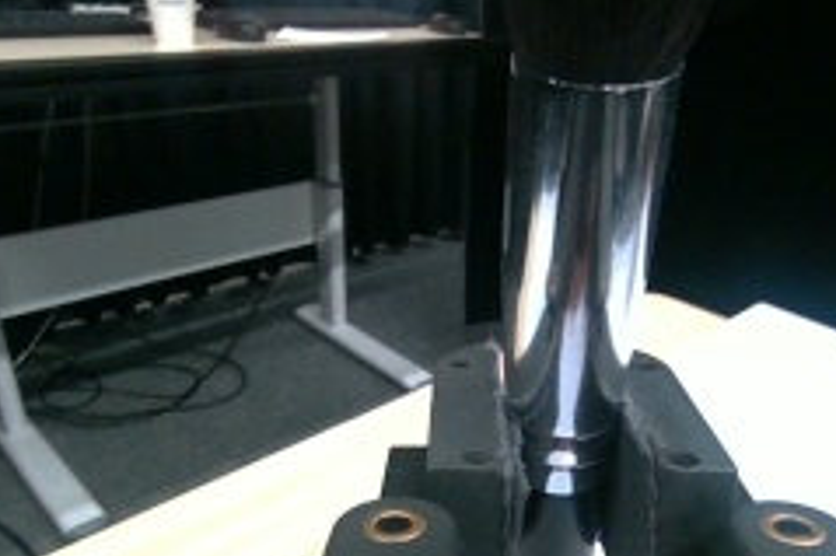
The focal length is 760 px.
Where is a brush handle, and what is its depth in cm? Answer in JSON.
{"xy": [589, 131], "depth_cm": 6.7}
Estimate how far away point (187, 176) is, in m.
1.555
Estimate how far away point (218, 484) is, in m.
0.395
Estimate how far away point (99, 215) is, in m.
1.490
